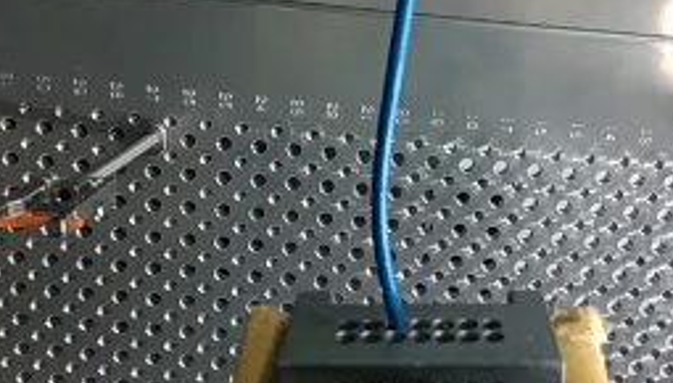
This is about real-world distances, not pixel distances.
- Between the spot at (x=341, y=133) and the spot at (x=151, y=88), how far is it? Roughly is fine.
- 11 cm
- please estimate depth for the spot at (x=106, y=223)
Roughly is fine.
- 48 cm
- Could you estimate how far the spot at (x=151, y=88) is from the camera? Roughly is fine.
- 46 cm
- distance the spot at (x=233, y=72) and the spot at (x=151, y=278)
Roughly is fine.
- 14 cm
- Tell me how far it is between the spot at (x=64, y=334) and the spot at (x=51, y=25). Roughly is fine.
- 18 cm
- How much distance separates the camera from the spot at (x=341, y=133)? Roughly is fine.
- 46 cm
